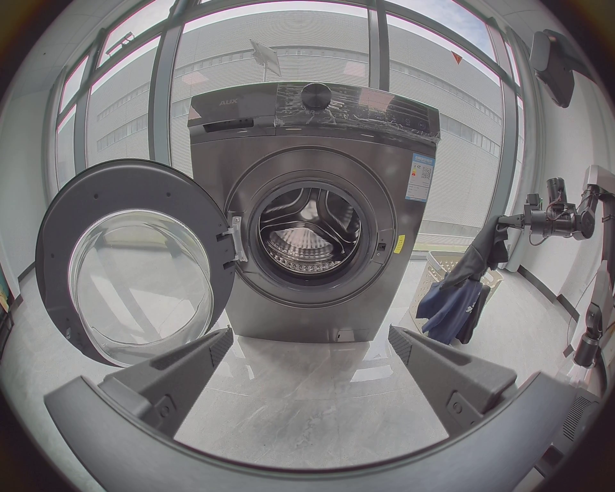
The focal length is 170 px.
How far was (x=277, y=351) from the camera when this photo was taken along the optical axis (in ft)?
2.012

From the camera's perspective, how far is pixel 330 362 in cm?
57.7

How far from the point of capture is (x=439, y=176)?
1049mm

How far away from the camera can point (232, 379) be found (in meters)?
0.481

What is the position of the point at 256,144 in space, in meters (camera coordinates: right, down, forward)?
(-0.111, -0.221, 0.318)

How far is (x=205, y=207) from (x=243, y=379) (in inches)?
23.76

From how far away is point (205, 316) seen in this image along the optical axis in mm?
289

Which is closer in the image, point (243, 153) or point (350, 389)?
point (243, 153)

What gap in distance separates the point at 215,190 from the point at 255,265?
23.5 centimetres

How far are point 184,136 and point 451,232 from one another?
2.455 meters

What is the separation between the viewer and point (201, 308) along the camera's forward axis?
29.7cm

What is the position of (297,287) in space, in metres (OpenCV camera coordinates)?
(-0.031, 0.126, 0.503)

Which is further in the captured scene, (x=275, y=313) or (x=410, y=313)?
(x=410, y=313)

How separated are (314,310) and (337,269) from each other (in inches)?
6.26

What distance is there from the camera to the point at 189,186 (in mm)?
270

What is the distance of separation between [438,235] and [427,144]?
1.395m

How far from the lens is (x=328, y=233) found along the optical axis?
28.84 inches

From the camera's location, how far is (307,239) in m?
0.741

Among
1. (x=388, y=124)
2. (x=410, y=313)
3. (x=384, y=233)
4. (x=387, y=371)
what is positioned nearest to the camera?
(x=388, y=124)

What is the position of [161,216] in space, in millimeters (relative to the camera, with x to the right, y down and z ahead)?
(-269, -54, 242)

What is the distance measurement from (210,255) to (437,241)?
1.775m

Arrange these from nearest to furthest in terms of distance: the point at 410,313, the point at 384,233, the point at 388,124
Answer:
1. the point at 388,124
2. the point at 384,233
3. the point at 410,313

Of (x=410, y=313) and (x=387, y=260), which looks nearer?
(x=387, y=260)
